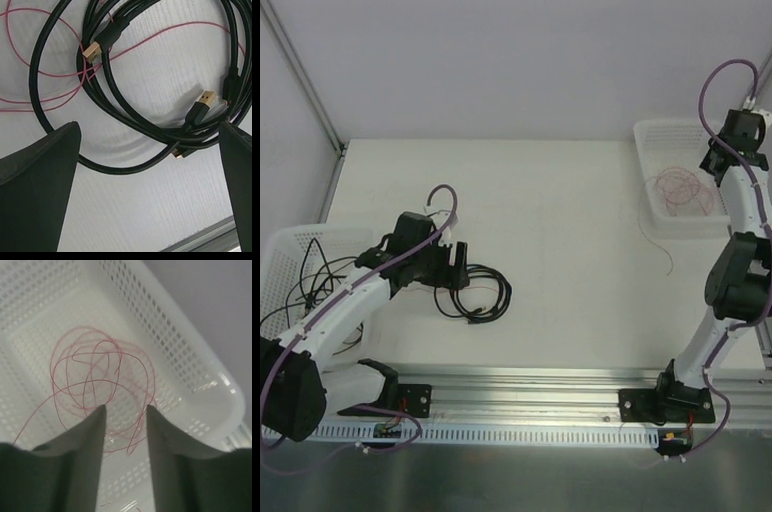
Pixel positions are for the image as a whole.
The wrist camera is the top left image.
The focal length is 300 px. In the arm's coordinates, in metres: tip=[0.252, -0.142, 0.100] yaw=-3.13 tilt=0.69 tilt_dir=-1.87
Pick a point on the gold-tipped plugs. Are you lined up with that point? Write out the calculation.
Gold-tipped plugs: at (209, 97)
Spot straight below the gripper: (123, 93)
Offset right in the picture ~ 0.069 m
Offset up in the picture ~ -0.008 m
Picture right, in the arm's axes = (cos(yaw), sin(yaw)) = (cos(-3.13), sin(-3.13)) = (-1.000, -0.012)
Picture up, in the arm's axes = (-sin(yaw), cos(yaw)) = (0.012, -1.000)
Move = offset right * picture right + offset up * picture up = 0.069 * (-1.000, -0.012) + (-0.008) * (0.012, -1.000) = (-0.069, 0.007) m
Target = tip + move = (0.252, -0.142) + (-0.069, 0.007) = (0.183, -0.135) m
Length of the move = sqrt((-0.069)**2 + 0.007**2) = 0.069 m
Lined up (within 0.02 m)? 0.069 >= 0.02, so no
